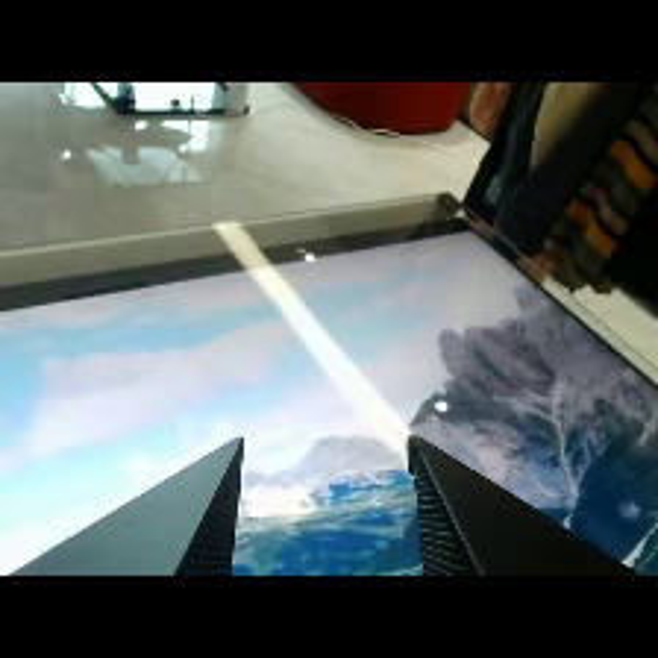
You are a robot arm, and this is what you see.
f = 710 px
Operator: Now determine: the spot at (x=638, y=204) or the spot at (x=277, y=447), which is farther from the camera?
Robot: the spot at (x=638, y=204)
Operator: Now determine: the spot at (x=54, y=530) or the spot at (x=533, y=380), which is farther from the camera?
Robot: the spot at (x=533, y=380)
Operator: Now determine: the spot at (x=403, y=242) or the spot at (x=362, y=368), which is farther from the camera?
Robot: the spot at (x=403, y=242)
Operator: What is the distance between the camera and the spot at (x=386, y=292)? A rough figure will do.
Robot: about 106 centimeters
Operator: What's the length of the vector from the spot at (x=638, y=204) to the spot at (x=533, y=380)? A rough figure will do.
Robot: about 32 centimeters
